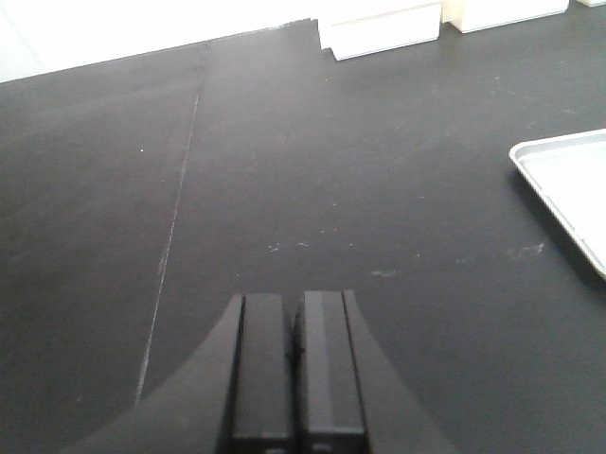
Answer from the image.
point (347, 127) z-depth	45.0 cm
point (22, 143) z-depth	55.8 cm
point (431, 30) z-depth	56.8 cm
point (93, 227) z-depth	39.3 cm
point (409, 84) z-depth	49.6 cm
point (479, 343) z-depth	24.7 cm
